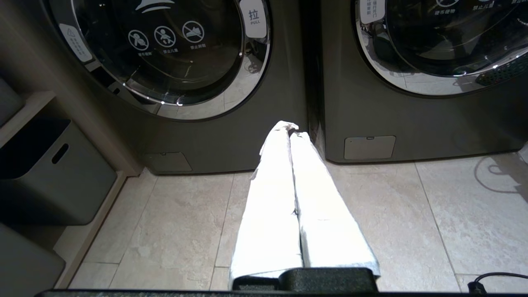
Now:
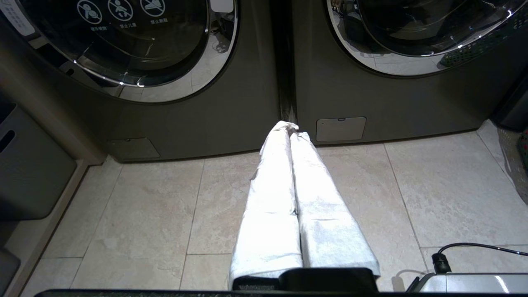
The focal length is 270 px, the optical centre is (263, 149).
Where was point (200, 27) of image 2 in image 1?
[235, 50]
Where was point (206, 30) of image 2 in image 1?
[240, 54]
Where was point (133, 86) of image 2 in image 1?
[172, 105]
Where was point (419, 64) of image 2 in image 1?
[451, 83]
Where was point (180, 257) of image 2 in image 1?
[208, 269]
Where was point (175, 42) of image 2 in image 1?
[211, 65]
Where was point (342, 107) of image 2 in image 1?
[372, 126]
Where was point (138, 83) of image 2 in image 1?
[178, 102]
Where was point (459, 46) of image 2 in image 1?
[494, 66]
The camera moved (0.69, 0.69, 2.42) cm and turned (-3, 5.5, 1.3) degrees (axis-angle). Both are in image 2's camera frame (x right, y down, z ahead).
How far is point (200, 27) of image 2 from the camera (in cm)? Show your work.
In image 1: (235, 50)
Lens distortion: small
With the camera's turn undone = (235, 50) rotated by (3, -5.5, -1.3) degrees = (205, 33)
Shift in y = 33 - 27 = 6 px, too small to triangulate
Depth by eye ≈ 66.1 cm
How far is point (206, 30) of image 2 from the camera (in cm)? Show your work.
In image 1: (240, 54)
Lens distortion: small
With the camera's turn undone = (240, 54) rotated by (3, -5.5, -1.3) degrees = (210, 37)
Shift in y = 37 - 30 = 7 px, too small to triangulate
Depth by eye ≈ 66.3 cm
